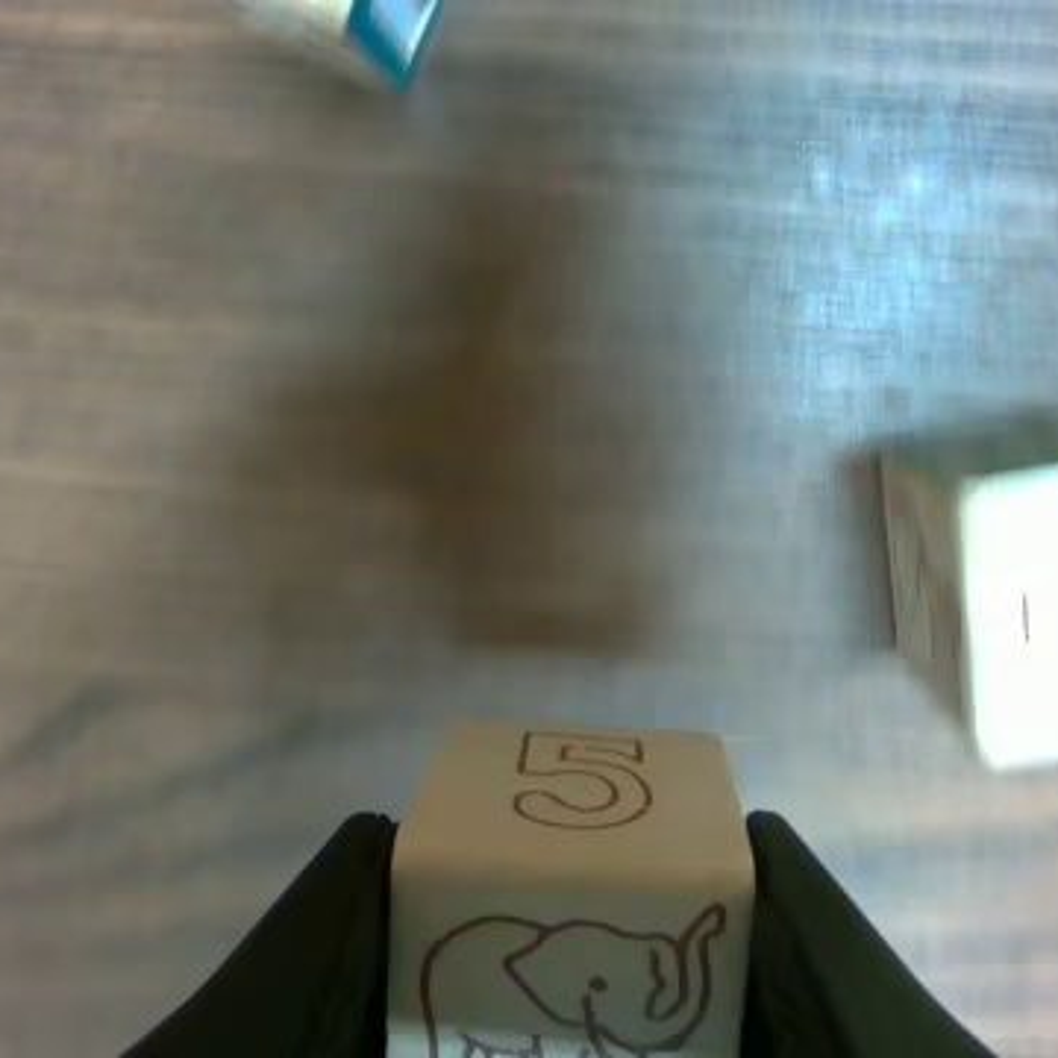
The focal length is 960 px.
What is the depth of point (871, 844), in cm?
14.1
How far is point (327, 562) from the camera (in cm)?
13.7
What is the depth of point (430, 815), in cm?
8.7
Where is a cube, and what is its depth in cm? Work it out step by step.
Pixel: (574, 856)
Edge pixels: (392, 890), (753, 890)
Apparent size = 753 − 392 = 361 px
Actual size ≈ 3.0 cm
Distance from the camera = focal length × actual size ÷ apparent size = 960 × 3.0 ÷ 361 = 8.0 cm
